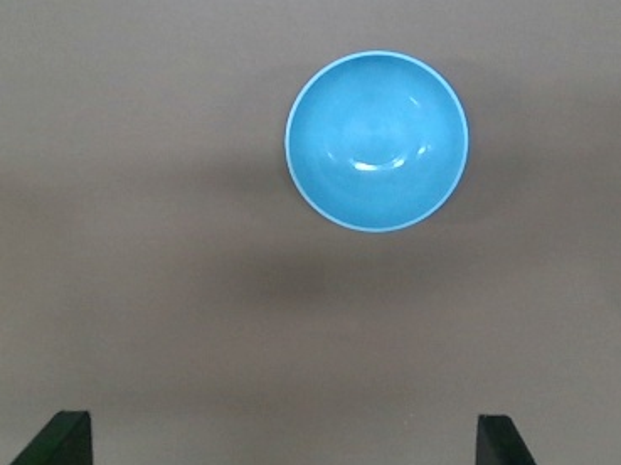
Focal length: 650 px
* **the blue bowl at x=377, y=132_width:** 134 millimeters
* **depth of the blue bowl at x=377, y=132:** 517 millimeters
